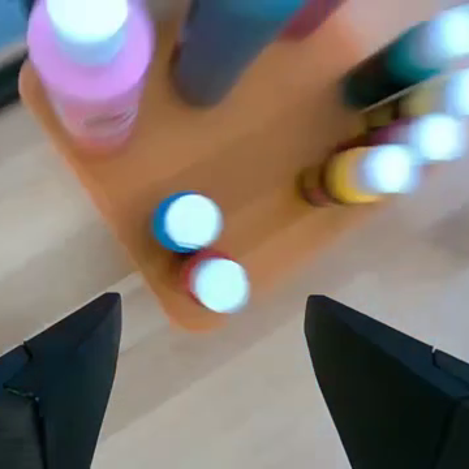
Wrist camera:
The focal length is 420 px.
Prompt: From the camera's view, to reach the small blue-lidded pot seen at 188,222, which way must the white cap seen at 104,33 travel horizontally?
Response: Right.

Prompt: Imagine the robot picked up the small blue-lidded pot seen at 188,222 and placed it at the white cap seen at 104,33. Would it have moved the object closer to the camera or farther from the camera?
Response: Closer.

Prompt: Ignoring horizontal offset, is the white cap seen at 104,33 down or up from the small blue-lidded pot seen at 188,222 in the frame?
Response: Up.

